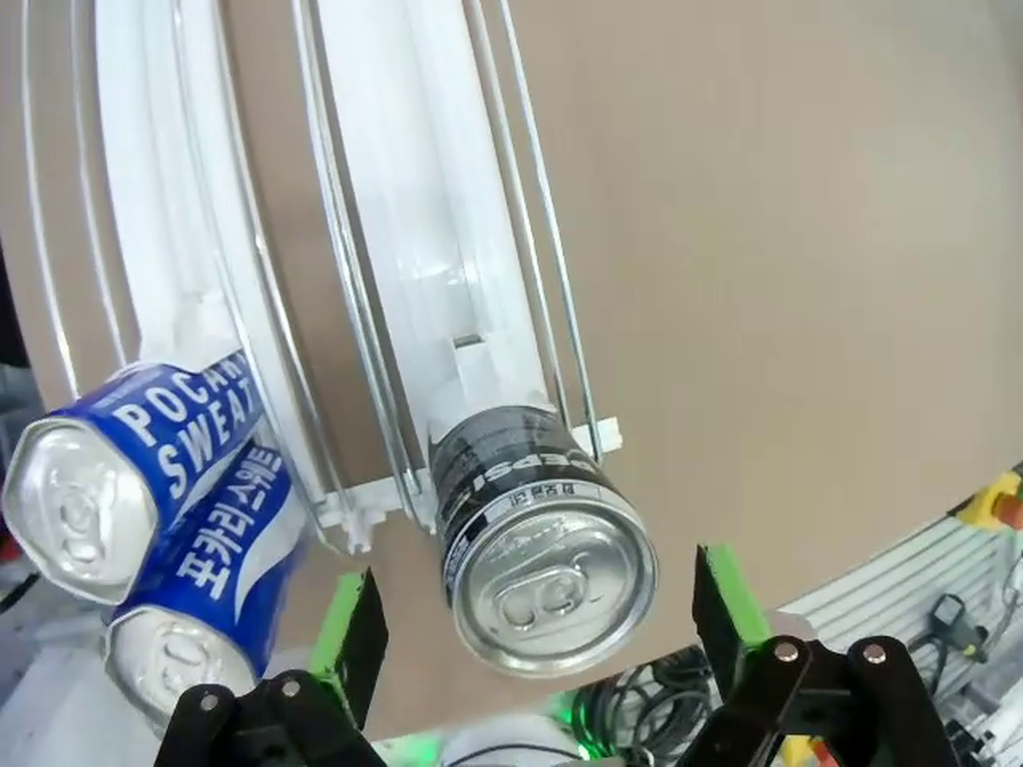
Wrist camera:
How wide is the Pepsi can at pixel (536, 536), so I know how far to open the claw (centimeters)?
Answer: Maybe 5.0 centimeters.
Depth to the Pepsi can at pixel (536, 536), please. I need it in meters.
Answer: The Pepsi can at pixel (536, 536) sits about 0.136 meters away.
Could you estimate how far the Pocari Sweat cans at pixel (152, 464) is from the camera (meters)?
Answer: It's roughly 0.126 meters from the lens.
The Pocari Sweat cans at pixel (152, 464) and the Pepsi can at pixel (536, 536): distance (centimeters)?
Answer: Estimated: 9.9 centimeters.
